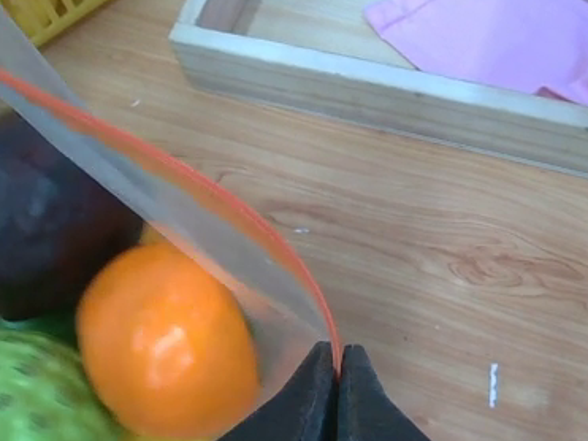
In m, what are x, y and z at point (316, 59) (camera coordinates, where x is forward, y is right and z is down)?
(0.402, 0.015, -0.101)

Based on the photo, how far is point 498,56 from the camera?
1.422ft

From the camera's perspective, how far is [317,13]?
481mm

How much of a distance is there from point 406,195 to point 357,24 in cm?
14.5

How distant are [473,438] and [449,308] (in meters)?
0.079

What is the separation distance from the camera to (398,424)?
0.091 meters

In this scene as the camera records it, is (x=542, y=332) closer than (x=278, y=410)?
No

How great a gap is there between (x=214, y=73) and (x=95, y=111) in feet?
0.326

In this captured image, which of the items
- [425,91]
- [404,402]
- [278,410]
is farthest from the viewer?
[425,91]

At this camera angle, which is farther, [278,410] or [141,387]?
[141,387]

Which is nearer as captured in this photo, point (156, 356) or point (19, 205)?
point (156, 356)

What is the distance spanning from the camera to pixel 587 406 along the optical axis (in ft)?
1.086

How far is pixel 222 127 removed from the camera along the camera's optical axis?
1.497ft

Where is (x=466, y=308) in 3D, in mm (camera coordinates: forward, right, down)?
(369, 107, 54)

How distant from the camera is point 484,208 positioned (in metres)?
0.395

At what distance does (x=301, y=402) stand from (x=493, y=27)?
0.409 meters

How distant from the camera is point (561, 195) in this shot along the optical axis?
0.390 metres

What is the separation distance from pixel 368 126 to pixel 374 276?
0.361 ft

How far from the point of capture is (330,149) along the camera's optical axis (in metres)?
0.434

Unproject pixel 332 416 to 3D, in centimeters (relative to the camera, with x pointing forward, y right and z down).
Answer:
(10.2, 0.6, 3.3)

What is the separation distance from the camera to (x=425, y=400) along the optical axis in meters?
0.349

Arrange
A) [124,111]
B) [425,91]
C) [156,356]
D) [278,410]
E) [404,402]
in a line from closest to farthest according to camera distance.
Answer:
[278,410]
[156,356]
[404,402]
[425,91]
[124,111]

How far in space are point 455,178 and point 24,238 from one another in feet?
0.901
